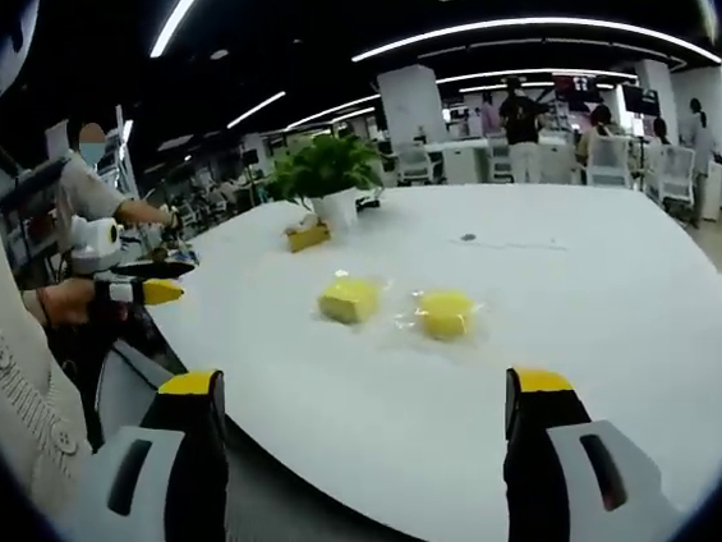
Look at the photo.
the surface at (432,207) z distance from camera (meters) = 0.913
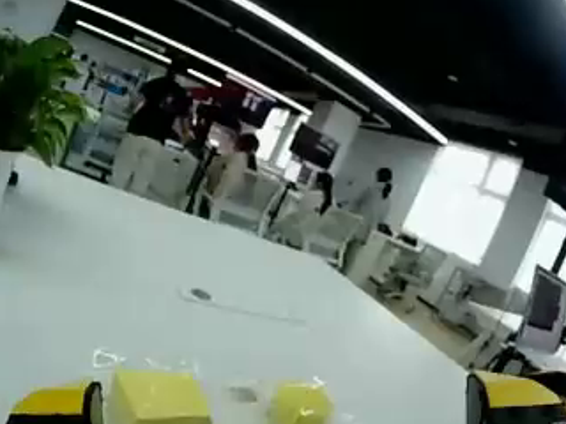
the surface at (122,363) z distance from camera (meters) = 0.389
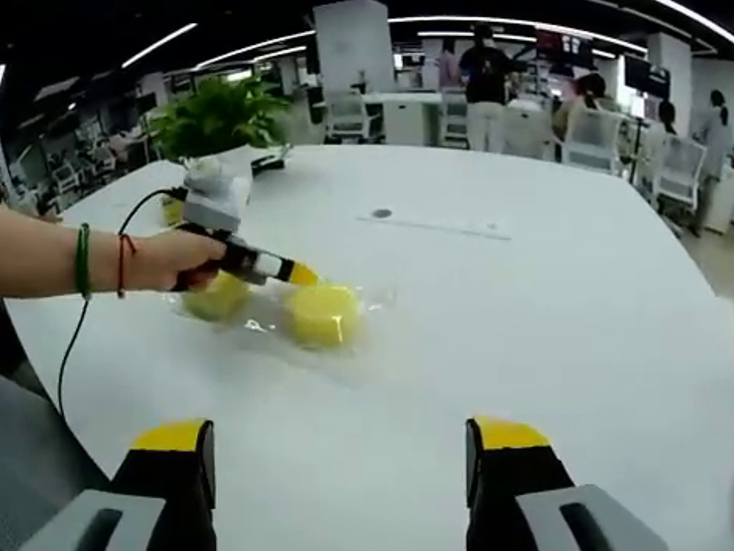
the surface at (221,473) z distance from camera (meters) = 0.229
